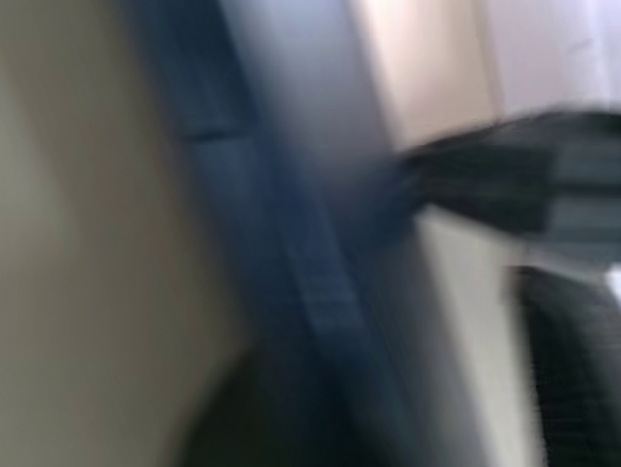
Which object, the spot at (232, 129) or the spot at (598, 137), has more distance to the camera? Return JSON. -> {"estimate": "spot at (598, 137)"}
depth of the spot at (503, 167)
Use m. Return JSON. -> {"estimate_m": 0.115}
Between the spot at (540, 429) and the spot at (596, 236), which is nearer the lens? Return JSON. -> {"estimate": "spot at (540, 429)"}
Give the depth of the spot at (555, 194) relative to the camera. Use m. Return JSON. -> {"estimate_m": 0.116}
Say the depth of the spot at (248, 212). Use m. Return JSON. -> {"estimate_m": 0.065}
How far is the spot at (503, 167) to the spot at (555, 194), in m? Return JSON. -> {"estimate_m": 0.011}
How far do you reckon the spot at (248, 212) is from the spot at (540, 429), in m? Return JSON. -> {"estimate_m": 0.040}
